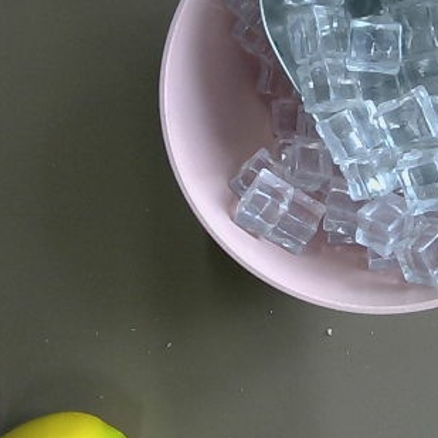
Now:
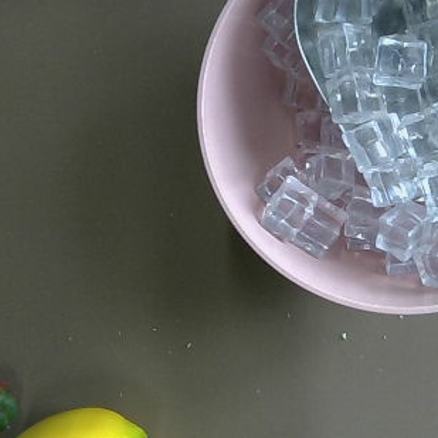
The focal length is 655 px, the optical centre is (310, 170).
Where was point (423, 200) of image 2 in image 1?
[402, 192]
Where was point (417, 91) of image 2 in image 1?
[394, 76]
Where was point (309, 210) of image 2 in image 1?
[284, 205]
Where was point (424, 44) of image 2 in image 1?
[399, 26]
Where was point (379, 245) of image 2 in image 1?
[358, 240]
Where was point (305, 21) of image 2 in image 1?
[272, 4]
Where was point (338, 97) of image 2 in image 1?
[310, 84]
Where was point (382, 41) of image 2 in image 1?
[353, 24]
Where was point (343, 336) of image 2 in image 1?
[328, 333]
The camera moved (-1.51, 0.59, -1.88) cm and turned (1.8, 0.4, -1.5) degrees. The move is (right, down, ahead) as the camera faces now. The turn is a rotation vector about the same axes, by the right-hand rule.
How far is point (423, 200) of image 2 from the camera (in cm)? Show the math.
In image 1: (402, 192)
Lens distortion: small
Corrected for the turn = (402, 192) rotated by (-1.8, -0.4, 1.5) degrees = (397, 215)
Parallax in x = 397 - 423 = -26 px
Pixels from centre = 397 - 310 = 87 px
Depth = (focal length × move right - pixels from centre × move ahead) / parallax = (655 × (-1.51) - 87 × (-1.88)) / (-26) = (-989.05 - (-163.56)) / (-26) = -825.49 / (-26) = 31.7 cm
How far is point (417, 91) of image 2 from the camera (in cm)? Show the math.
In image 1: (394, 76)
Lens distortion: small
Corrected for the turn = (394, 76) rotated by (-1.8, -0.4, 1.5) degrees = (391, 99)
Parallax in x = 391 - 417 = -26 px
Pixels from centre = 391 - 310 = 81 px
Depth = (focal length × move right - pixels from centre × move ahead) / parallax = (655 × (-1.51) - 81 × (-1.88)) / (-26) = (-989.05 - (-152.28)) / (-26) = -836.77 / (-26) = 32.2 cm
